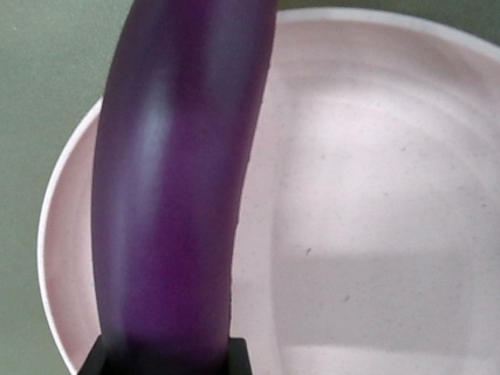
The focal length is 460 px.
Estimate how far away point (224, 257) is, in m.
0.116
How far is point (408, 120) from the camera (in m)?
0.138
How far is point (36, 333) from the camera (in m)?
0.221
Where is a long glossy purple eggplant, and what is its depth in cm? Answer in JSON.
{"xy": [184, 91], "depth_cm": 9.4}
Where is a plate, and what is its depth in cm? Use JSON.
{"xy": [402, 270], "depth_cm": 15.5}
